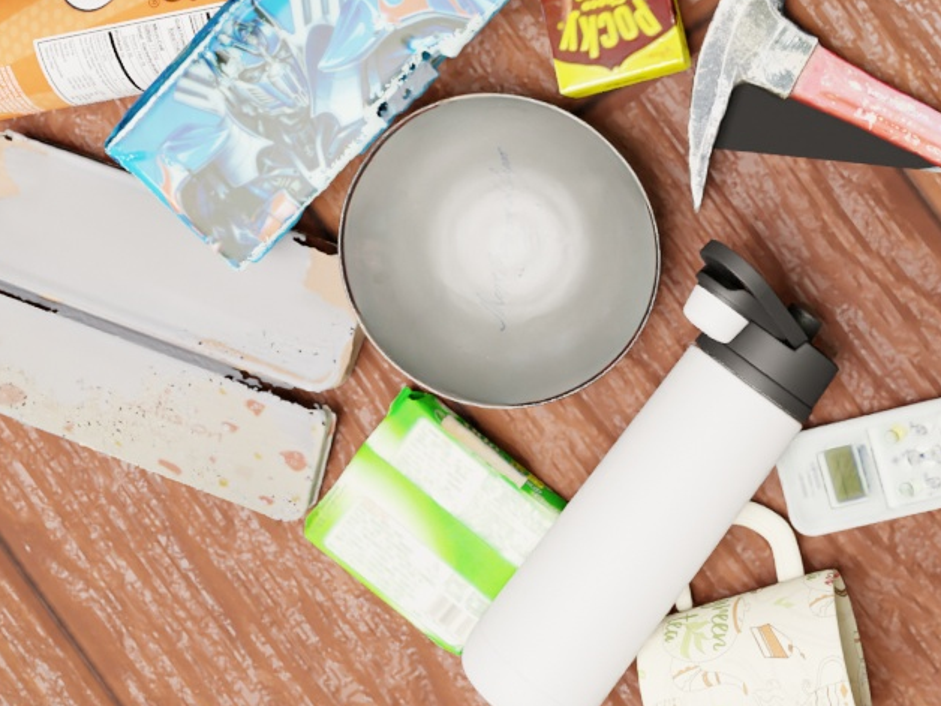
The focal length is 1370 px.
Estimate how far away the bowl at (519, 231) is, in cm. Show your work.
Edges: (338, 249), (662, 251)
True size ≈ 15.5 cm
Apparent size = √((662 − 338)² + (251 − 249)²) = 324 px
Distance from the camera = focal length × true size / apparent size = 1370 × 15.5 / 324 = 65.5 cm
